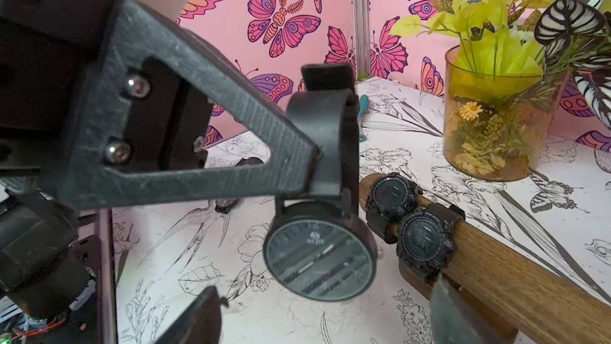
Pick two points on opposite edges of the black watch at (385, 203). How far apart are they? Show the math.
Actual size ≈ 4.4 cm
Endpoints: (369, 194), (405, 215)
Size in the image = √((405 - 369)² + (215 - 194)²) = 42 px
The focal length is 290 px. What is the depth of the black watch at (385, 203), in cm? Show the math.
Distance = focal length × actual size / size in the image = 290 × 4.4 / 42 = 30.4 cm
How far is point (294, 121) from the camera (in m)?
0.10
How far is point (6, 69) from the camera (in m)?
0.09
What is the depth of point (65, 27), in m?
0.08
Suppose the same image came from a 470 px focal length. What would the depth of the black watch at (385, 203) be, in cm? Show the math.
Distance = focal length × actual size / size in the image = 470 × 4.4 / 42 = 49.2 cm
